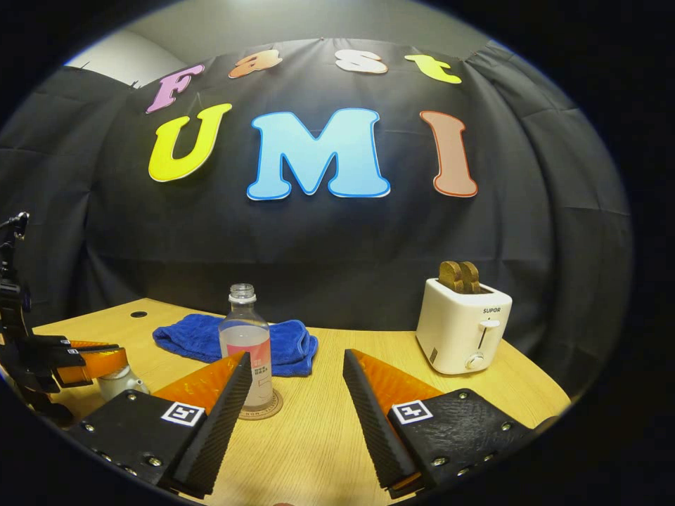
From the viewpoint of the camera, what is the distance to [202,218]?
0.560m

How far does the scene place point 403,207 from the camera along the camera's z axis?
1.716 feet

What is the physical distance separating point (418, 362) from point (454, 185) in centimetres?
47.0

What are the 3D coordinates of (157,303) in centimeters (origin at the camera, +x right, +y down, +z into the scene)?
(-64.3, 20.9, 61.0)

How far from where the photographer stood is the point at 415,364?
14.11 inches

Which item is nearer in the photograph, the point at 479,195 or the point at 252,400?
the point at 252,400

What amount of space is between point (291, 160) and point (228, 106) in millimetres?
371

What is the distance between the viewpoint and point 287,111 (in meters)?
0.535

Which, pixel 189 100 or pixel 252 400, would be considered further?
pixel 189 100

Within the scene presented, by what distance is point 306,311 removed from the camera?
1.824 feet

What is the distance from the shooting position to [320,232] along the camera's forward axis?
541 mm

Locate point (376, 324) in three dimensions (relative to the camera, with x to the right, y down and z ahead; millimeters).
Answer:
(105, 203, 548)

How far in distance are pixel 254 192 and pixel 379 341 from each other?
0.518 m

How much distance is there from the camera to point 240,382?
3.74 inches

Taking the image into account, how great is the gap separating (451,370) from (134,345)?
63.6 centimetres

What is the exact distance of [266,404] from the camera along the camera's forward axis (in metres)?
0.221

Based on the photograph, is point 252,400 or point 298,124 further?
point 298,124

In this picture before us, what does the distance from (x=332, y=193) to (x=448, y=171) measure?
31.8 centimetres

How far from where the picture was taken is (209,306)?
580 mm

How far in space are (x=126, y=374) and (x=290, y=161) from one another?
607mm

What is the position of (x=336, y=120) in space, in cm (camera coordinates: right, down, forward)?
(1.6, -41.0, 52.5)
